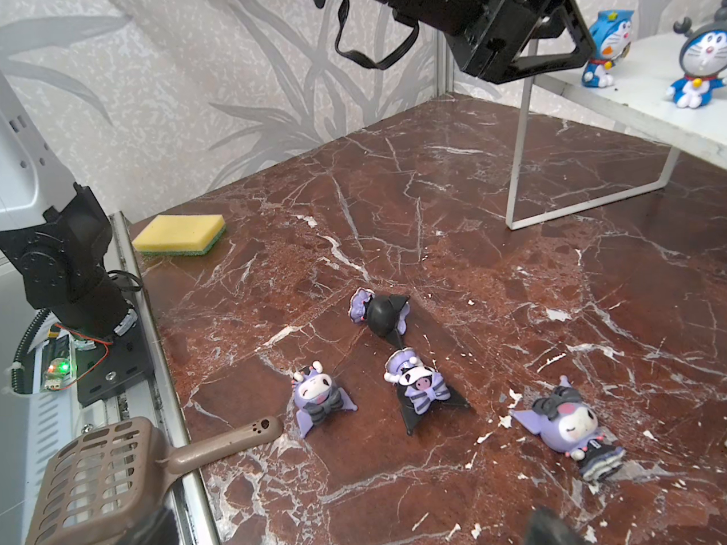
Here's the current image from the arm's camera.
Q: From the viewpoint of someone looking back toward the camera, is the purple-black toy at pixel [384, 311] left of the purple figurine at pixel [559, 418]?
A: no
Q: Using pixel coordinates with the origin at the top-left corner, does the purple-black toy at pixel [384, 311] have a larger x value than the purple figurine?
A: no
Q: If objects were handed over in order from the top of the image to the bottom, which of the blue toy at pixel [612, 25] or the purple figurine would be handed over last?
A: the purple figurine
